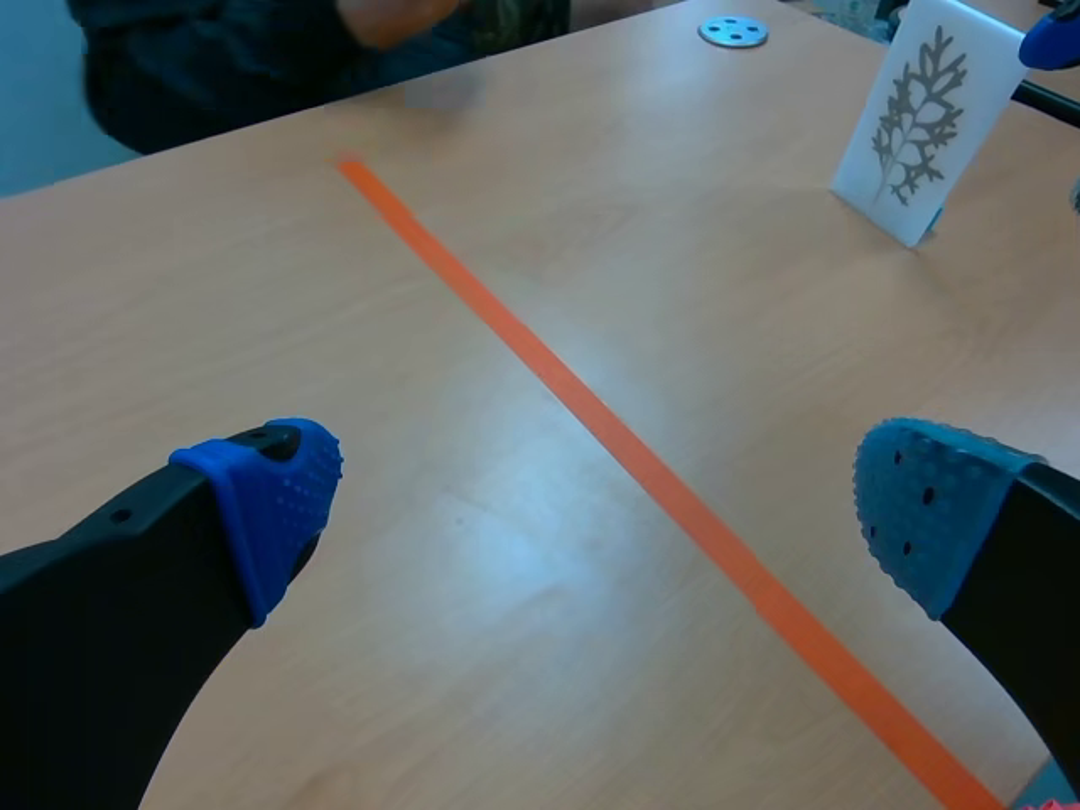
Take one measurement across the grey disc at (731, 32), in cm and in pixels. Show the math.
Real span ≈ 7.7 cm
Edge pixels: (699, 32), (766, 32)
Span in the image = 766 - 699 = 67 px
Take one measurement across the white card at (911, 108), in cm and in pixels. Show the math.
Real span ≈ 8.7 cm
Edge pixels: (873, 86), (978, 147)
Span in the image = √((978 - 873)² + (147 - 86)²) = 121 px
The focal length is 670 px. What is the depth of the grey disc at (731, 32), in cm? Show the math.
Depth = focal length × real span / span in the image = 670 × 7.7 / 67 = 77.0 cm
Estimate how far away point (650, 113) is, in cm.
61.2
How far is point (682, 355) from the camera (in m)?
0.418
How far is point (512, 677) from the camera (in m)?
0.292
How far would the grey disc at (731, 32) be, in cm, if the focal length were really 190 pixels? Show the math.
Depth = focal length × real span / span in the image = 190 × 7.7 / 67 = 21.8 cm
